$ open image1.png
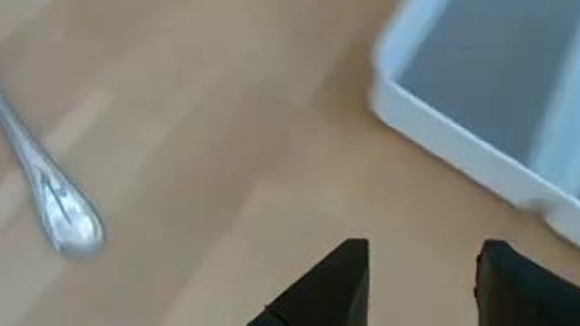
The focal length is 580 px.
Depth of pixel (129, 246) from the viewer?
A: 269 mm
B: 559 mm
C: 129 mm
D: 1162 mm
A
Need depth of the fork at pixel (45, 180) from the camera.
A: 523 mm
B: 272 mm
B
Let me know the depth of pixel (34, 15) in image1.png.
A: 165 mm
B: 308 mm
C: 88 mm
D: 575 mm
B
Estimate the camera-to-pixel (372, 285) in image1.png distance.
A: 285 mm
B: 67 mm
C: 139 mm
A
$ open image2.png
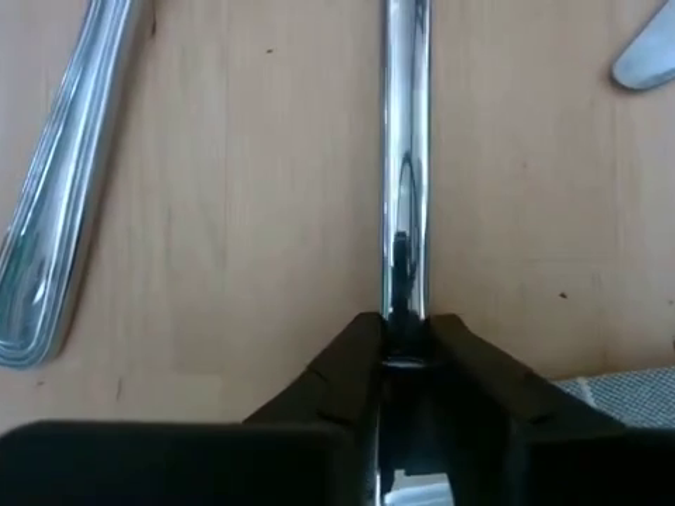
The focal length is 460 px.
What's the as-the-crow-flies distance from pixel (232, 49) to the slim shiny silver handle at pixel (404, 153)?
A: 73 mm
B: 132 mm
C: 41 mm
C
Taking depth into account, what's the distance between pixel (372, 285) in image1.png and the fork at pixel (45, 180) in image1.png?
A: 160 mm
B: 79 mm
A
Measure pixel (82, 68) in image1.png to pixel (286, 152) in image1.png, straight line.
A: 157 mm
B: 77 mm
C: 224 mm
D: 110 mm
D
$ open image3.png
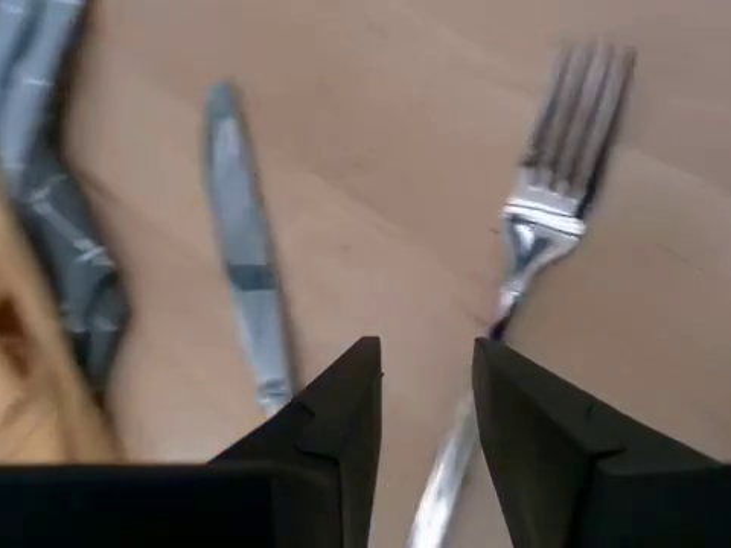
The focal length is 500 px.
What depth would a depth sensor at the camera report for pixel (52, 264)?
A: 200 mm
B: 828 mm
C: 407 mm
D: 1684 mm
A
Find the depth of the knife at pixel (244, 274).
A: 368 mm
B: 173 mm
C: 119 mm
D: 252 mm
B
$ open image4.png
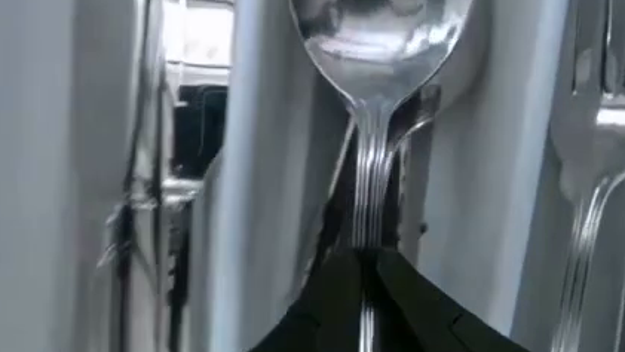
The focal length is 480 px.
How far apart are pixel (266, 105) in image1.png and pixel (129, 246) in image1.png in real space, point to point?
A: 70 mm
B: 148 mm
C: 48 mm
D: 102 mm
D
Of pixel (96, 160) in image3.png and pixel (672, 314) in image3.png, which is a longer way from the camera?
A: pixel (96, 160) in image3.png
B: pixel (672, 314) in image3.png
A
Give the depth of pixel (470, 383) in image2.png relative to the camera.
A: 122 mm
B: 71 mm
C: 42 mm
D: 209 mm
B
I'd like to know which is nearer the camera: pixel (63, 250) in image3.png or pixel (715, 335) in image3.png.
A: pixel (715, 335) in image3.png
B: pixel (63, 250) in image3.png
A
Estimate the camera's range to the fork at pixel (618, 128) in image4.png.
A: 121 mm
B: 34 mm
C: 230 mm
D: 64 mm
A
